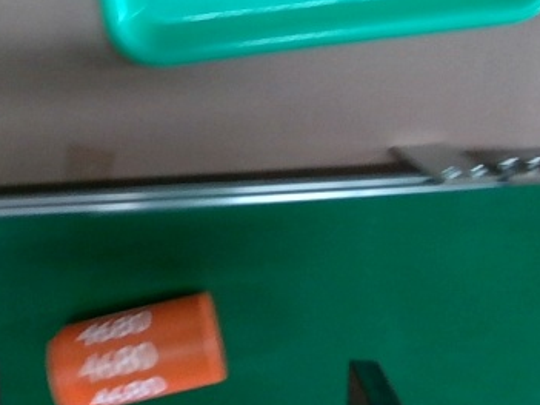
The span of the orange cylinder from edge to edge is 4.6 cm.
The span of the orange cylinder along its longest direction is 8.8 cm.
The orange cylinder has a depth from the camera of 29.8 cm.
